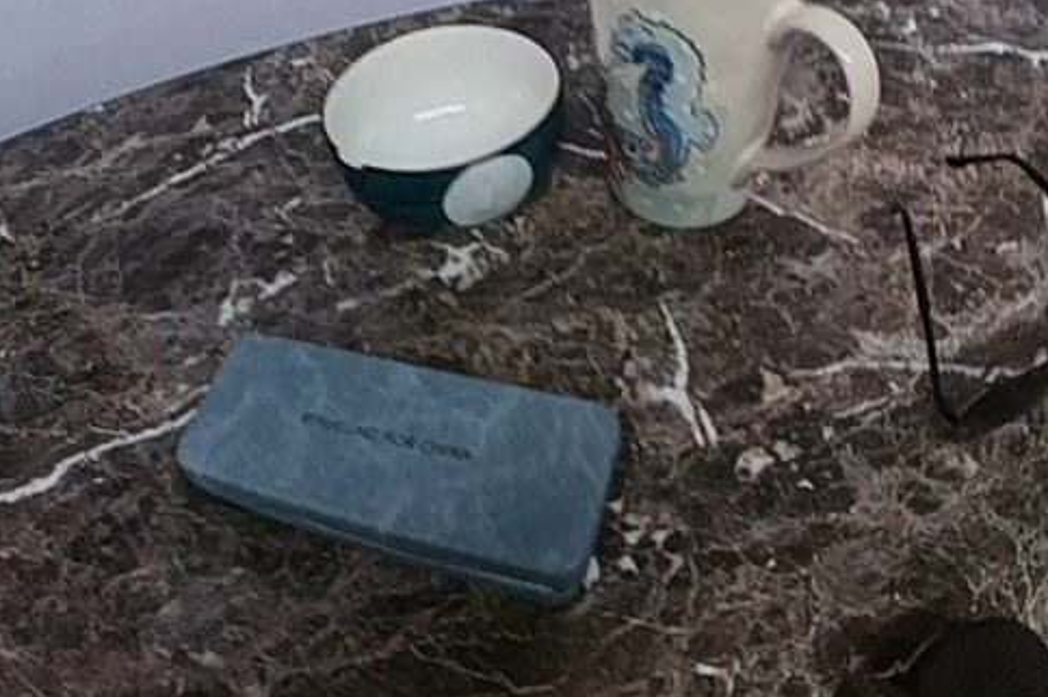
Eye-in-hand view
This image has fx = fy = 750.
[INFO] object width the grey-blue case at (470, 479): 0.068 m
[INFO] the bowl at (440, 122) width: 0.106 m
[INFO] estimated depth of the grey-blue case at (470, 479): 0.247 m
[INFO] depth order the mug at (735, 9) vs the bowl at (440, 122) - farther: the bowl
